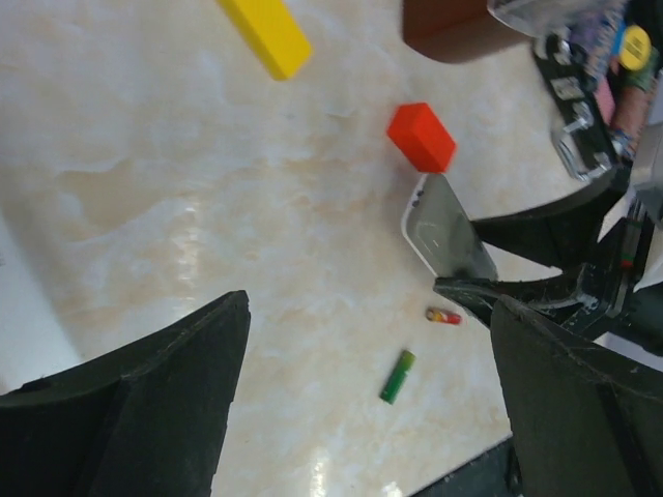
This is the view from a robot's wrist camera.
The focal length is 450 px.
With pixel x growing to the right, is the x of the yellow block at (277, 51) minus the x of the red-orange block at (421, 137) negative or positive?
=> Negative.
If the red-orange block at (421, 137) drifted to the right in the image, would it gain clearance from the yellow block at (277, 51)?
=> Yes.
